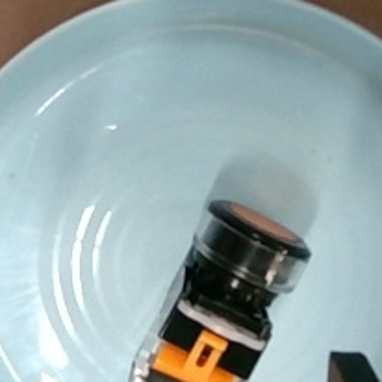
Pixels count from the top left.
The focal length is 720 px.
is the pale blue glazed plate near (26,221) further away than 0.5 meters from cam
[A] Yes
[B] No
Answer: [B] No
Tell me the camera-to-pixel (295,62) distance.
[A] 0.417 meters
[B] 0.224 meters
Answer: [B] 0.224 meters
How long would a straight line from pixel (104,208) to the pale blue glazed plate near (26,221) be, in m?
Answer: 0.026 meters.
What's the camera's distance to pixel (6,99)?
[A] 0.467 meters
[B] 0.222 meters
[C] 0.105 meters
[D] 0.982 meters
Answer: [B] 0.222 meters
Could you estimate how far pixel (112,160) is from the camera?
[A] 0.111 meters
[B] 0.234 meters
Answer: [B] 0.234 meters
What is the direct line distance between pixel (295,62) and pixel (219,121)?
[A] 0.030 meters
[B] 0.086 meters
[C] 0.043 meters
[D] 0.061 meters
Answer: [A] 0.030 meters
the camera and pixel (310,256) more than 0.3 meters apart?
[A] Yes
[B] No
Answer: [B] No
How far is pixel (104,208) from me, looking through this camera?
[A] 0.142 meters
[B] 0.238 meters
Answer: [B] 0.238 meters
